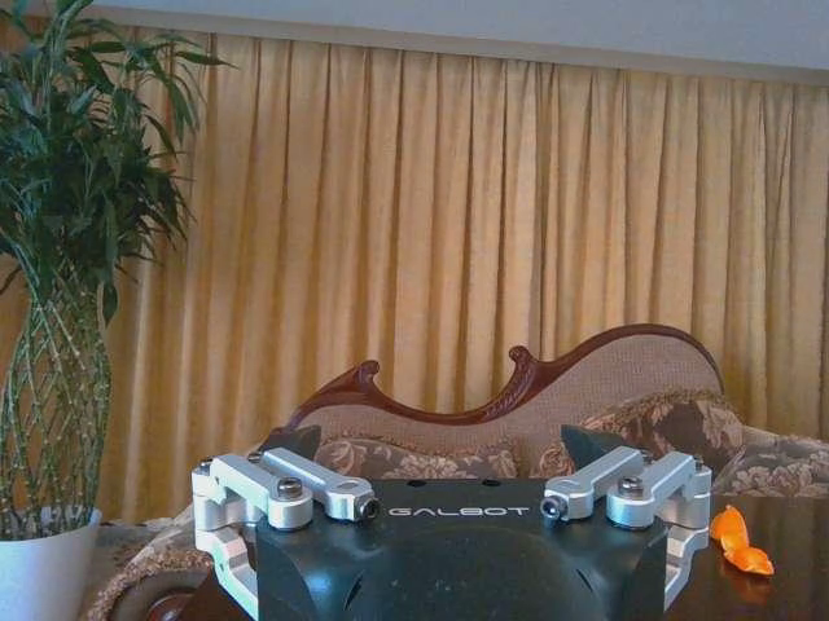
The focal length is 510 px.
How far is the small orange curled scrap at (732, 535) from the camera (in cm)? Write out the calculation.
Real size ≈ 7.6 cm
Edges: (718, 513), (758, 574)
Apparent size = √((758 − 718)² + (574 − 513)²) = 73 px
Distance = focal length × real size / apparent size = 510 × 7.6 / 73 = 53.1 cm
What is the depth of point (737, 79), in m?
2.570
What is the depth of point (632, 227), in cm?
251.8
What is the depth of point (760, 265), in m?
2.511
